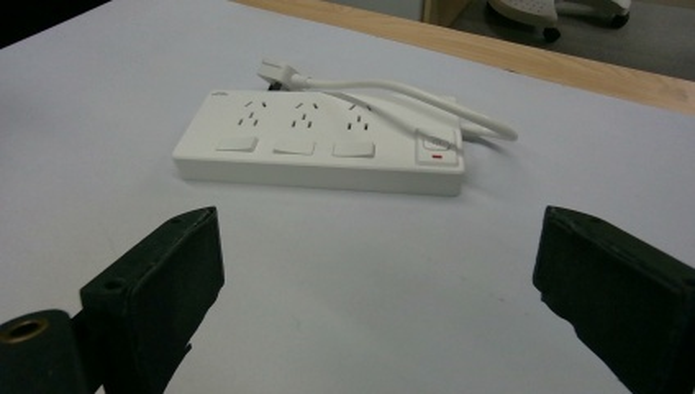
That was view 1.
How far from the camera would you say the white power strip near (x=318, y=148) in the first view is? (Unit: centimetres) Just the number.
25.9
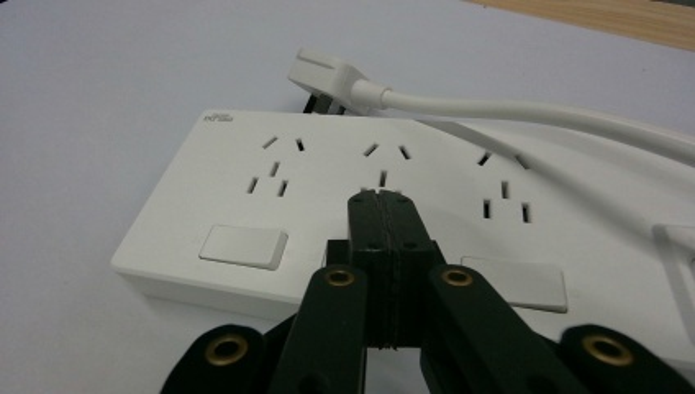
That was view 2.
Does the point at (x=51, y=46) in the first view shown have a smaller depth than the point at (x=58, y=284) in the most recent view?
No.
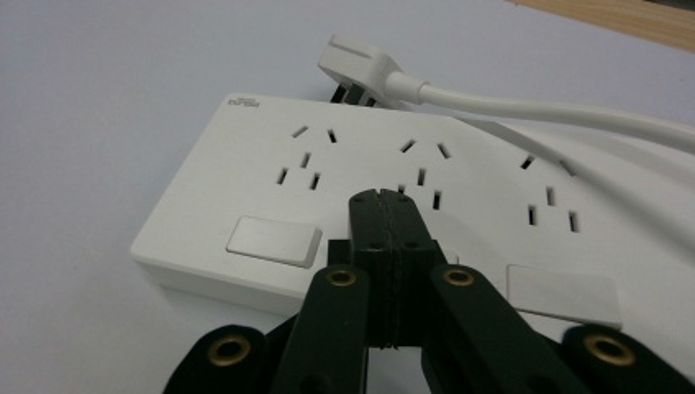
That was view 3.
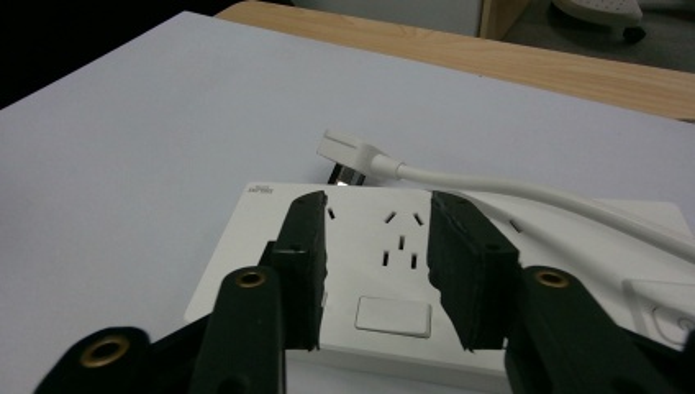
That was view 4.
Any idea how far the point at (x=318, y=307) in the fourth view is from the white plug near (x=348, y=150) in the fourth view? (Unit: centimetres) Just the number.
12.7
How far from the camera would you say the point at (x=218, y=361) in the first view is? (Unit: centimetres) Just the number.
19.1
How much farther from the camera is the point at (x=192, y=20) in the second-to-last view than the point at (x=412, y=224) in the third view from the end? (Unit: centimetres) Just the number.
16.8
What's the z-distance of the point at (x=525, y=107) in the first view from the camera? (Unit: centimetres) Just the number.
31.5
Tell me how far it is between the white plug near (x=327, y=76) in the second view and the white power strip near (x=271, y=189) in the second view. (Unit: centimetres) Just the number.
6.0
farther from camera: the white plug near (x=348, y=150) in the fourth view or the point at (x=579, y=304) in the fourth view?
white plug near (x=348, y=150) in the fourth view
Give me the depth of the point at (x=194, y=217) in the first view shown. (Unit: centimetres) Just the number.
8.6
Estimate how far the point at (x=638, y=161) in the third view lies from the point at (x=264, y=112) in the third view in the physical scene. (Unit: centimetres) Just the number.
14.5
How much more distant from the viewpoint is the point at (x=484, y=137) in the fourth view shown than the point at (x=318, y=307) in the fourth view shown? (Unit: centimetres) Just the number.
15.9
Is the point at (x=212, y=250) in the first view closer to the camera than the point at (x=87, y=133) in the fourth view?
Yes.
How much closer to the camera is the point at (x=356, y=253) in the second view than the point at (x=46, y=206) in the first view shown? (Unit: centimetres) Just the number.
19.3
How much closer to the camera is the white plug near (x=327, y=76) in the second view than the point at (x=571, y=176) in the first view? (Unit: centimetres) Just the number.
10.0
